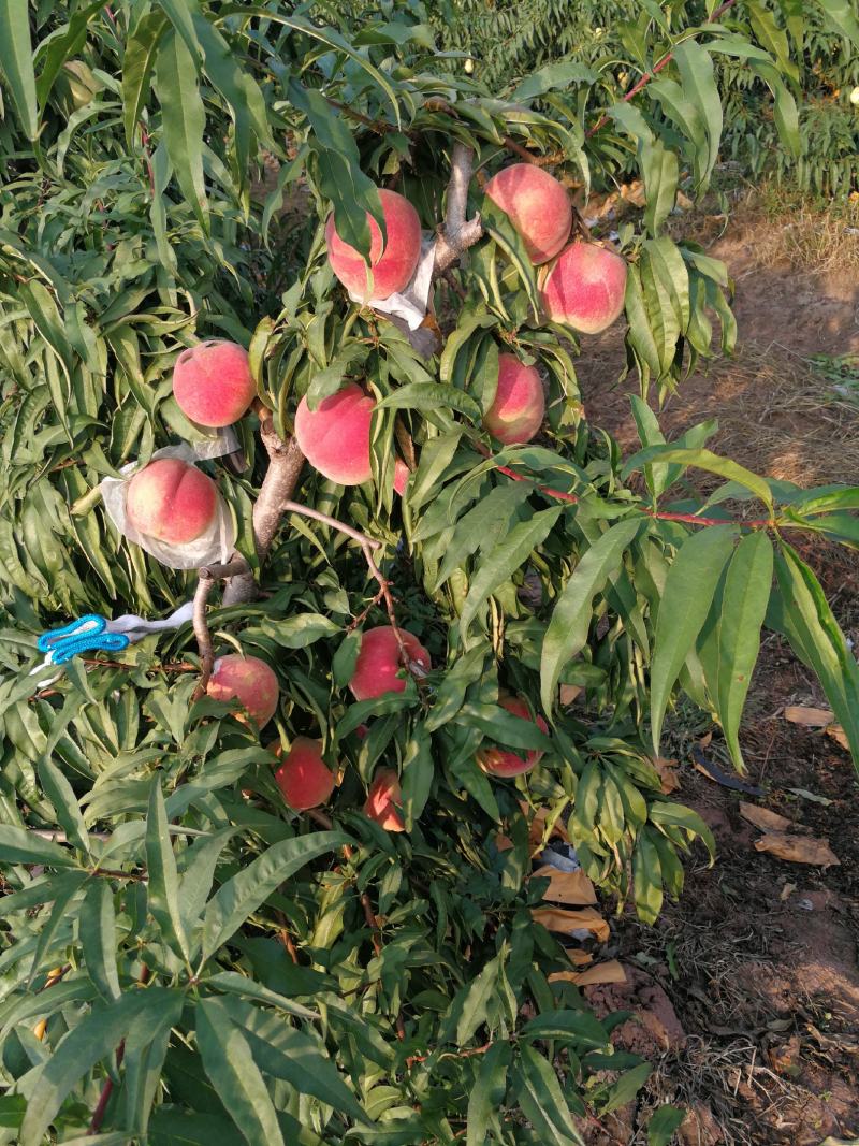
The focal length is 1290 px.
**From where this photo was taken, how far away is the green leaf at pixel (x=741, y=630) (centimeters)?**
77.1 cm

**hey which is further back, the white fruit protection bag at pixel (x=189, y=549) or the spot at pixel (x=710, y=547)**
the white fruit protection bag at pixel (x=189, y=549)

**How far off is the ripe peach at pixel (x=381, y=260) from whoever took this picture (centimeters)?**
101.4 cm

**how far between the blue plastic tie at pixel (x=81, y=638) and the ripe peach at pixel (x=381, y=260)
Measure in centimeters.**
44.6 cm

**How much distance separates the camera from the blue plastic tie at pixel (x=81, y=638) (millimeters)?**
1177 mm

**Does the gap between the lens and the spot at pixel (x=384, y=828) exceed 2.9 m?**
no

